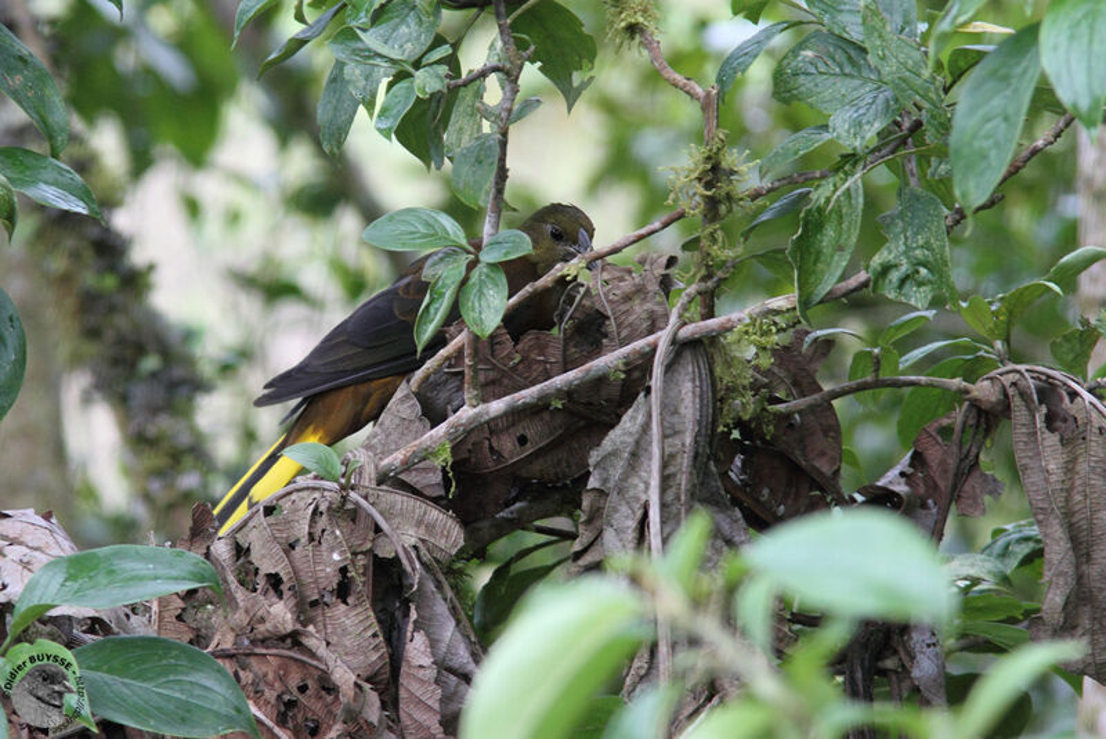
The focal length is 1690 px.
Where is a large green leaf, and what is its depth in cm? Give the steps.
Pixel: (111, 580)
Endpoints: (20, 597), (208, 563)
Apparent size = √((208 − 20)² + (597 − 563)²) = 191 px
Physical size ≈ 13.1 cm
Depth = focal length × physical size / apparent size = 1690 × 13.1 / 191 = 115.9 cm
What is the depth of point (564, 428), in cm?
141.7
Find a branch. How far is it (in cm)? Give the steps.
Pixel: (588, 375)
Endpoints: (376, 471), (861, 271)
Apparent size = √((861 − 376)² + (471 − 271)²) = 525 px
Physical size ≈ 42.3 cm
Depth = focal length × physical size / apparent size = 1690 × 42.3 / 525 = 136.2 cm
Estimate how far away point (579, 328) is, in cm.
143.7
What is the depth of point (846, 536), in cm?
81.5
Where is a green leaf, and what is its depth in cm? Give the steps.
Pixel: (857, 565)
Endpoints: (752, 543), (949, 587)
Apparent size = √((949 − 752)² + (587 − 543)²) = 202 px
Physical size ≈ 9.6 cm
Depth = focal length × physical size / apparent size = 1690 × 9.6 / 202 = 80.3 cm
